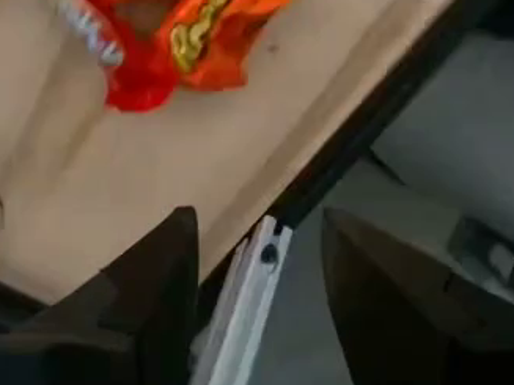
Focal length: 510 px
Operator: What is the fingertip distance to the dark frame rail at column 390, row 99?
[A] 51 cm
[B] 29 cm
[C] 17 cm
Robot: C
